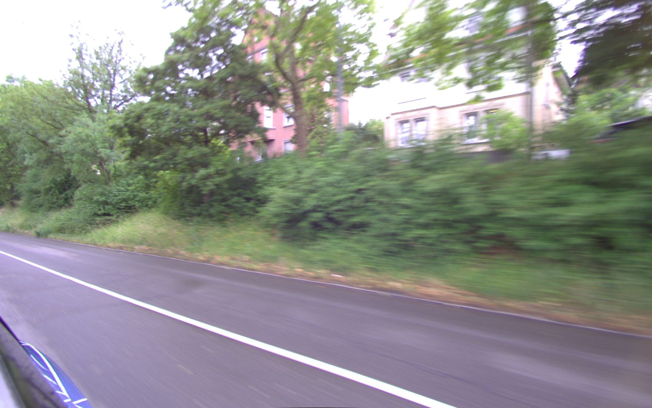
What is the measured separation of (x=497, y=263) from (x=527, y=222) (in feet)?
4.46

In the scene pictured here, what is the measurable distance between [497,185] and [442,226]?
6.64 feet

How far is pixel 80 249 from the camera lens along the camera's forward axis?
52.0 feet

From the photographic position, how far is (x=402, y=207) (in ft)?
23.8

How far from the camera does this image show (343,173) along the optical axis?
844 centimetres

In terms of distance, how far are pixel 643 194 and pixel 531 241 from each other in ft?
5.55

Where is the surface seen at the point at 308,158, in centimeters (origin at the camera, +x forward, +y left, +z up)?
(1153, 42, 146)

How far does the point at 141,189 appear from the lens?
62.3 feet

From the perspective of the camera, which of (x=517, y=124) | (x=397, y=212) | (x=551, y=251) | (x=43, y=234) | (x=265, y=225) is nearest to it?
(x=551, y=251)

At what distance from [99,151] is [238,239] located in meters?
12.4

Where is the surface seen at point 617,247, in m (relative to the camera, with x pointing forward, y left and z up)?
(5.28, -4.62, -0.67)

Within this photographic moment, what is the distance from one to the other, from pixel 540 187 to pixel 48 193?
33.3 m

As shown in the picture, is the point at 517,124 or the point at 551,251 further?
the point at 517,124

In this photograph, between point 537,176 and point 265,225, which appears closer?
point 537,176

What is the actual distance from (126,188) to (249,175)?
1081cm

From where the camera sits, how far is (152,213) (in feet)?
59.8

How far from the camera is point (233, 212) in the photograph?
12.7m

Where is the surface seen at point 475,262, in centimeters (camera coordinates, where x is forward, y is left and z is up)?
(633, -289, -108)

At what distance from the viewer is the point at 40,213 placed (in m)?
28.4

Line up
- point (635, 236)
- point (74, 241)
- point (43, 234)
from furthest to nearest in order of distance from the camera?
point (43, 234), point (74, 241), point (635, 236)

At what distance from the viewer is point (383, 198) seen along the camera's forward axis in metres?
7.73

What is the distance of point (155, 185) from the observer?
18.7 m

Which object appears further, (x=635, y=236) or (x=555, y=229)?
(x=555, y=229)
